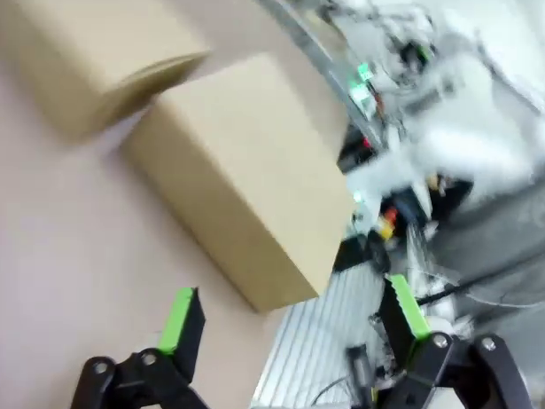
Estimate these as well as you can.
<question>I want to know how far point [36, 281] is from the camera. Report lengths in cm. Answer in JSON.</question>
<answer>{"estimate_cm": 19.3}</answer>
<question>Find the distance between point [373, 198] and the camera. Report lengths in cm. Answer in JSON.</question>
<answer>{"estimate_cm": 91.8}</answer>
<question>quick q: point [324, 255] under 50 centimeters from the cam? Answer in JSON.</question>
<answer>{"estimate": true}</answer>
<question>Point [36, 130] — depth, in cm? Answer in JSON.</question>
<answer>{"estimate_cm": 23.2}</answer>
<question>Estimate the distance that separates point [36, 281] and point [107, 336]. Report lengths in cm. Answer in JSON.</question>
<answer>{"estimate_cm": 7.3}</answer>
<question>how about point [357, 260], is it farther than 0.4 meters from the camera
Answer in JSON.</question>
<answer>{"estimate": true}</answer>
